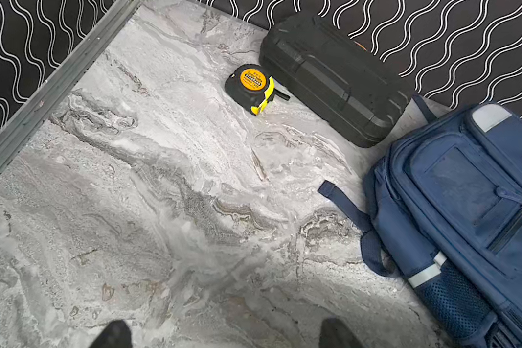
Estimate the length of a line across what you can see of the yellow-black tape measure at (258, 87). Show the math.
Real size ≈ 6.6 cm
Edges: (242, 105), (269, 76)
Size in pixels = √((269 − 242)² + (105 − 76)²) = 40 px
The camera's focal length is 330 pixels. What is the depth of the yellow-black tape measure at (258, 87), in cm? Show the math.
Depth = focal length × real size ÷ size in pixels = 330 × 6.6 ÷ 40 = 54.5 cm
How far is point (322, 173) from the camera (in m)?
0.507
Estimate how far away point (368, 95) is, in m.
0.528
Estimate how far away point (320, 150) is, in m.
0.531
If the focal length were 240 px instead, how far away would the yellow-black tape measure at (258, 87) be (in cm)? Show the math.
Depth = focal length × real size ÷ size in pixels = 240 × 6.6 ÷ 40 = 39.6 cm
